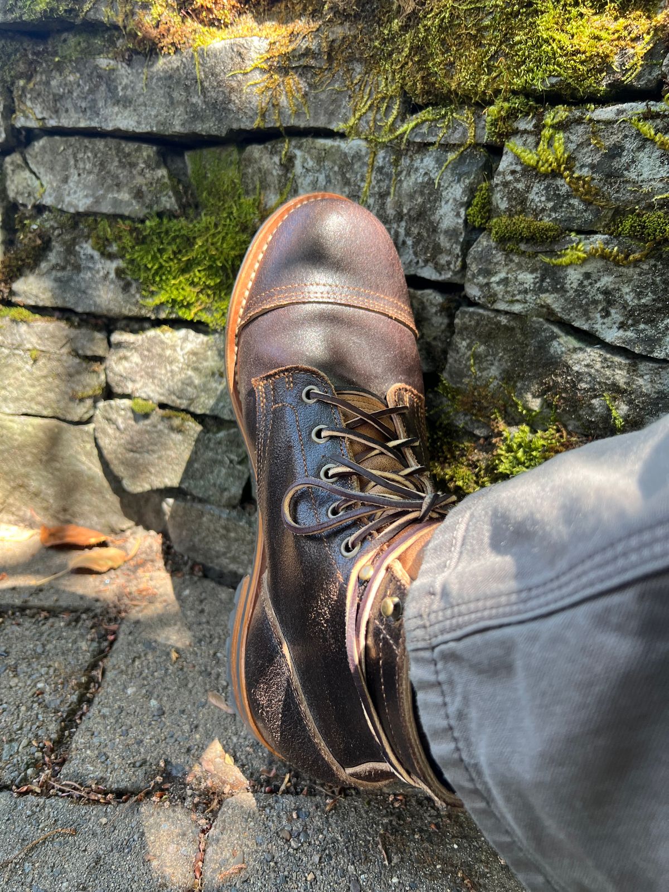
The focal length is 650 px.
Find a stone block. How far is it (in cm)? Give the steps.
Pixel: (178, 93)
Edge pixels: (15, 93), (347, 91)
Size in the image = √((347 - 15)² + (93 - 91)²) = 332 px
Actual size ≈ 18.5 cm
Depth = focal length · actual size / size in the image = 650 · 18.5 / 332 = 36.2 cm
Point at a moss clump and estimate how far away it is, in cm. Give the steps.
Pixel: (190, 242)
Edge pixels: (145, 301), (238, 156)
Size in the image = √((238 - 145)² + (301 - 156)²) = 172 px
Actual size ≈ 10.3 cm
Depth = focal length · actual size / size in the image = 650 · 10.3 / 172 = 38.9 cm
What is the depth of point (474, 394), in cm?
34.4
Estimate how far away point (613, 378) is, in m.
0.301
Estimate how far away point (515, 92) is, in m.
0.290
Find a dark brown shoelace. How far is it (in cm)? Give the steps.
Pixel: (389, 486)
Edge pixels: (303, 392), (403, 527)
Size in the image = √((403 - 303)² + (527 - 392)²) = 168 px
Actual size ≈ 7.6 cm
Depth = focal length · actual size / size in the image = 650 · 7.6 / 168 = 29.4 cm
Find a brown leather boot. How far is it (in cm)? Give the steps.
Pixel: (328, 496)
Edge pixels: (319, 193), (342, 781)
Size in the image = √((342 - 319)² + (781 - 193)²) = 588 px
Actual size ≈ 29.0 cm
Depth = focal length · actual size / size in the image = 650 · 29.0 / 588 = 32.1 cm
